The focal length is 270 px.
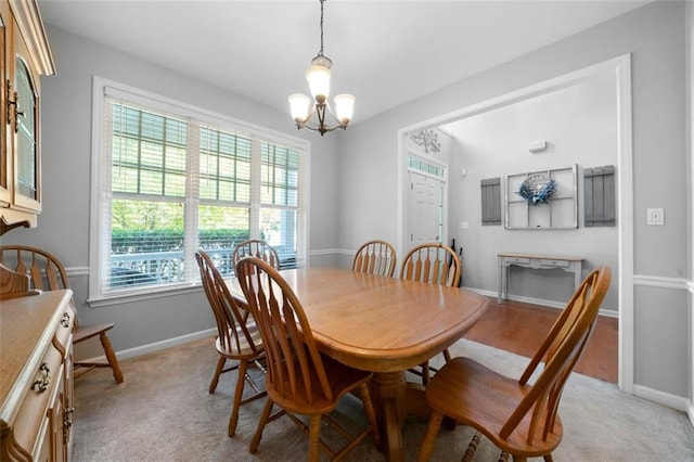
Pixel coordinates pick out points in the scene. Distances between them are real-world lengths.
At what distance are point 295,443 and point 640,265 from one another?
7.92ft

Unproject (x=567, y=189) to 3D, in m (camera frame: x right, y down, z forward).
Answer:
(3.07, -0.58, 3.78)

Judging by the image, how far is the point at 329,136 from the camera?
389 centimetres

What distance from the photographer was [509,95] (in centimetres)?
238

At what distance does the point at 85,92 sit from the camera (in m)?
2.10

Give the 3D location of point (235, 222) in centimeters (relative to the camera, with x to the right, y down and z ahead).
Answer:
(-123, -9, 300)

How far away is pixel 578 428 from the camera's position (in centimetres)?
152

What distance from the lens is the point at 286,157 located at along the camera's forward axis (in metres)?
3.44

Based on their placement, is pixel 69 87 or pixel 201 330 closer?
pixel 69 87

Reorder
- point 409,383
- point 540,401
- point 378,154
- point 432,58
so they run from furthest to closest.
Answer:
point 378,154, point 432,58, point 409,383, point 540,401

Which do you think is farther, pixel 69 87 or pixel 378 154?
pixel 378 154

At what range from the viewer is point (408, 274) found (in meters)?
2.15

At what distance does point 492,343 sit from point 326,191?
8.76 feet

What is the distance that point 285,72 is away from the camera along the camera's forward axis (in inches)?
100

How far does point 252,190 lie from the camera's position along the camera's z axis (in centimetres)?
310

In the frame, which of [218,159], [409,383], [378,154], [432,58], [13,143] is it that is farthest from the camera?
[378,154]

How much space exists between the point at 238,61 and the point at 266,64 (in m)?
0.24

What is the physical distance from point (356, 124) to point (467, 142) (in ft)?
7.31

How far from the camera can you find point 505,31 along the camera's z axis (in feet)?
6.70

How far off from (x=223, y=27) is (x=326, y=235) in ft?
8.25

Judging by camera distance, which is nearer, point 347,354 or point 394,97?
point 347,354

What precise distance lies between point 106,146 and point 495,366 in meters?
3.63

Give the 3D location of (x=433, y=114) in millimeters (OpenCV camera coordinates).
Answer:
(931, -1258, 2932)
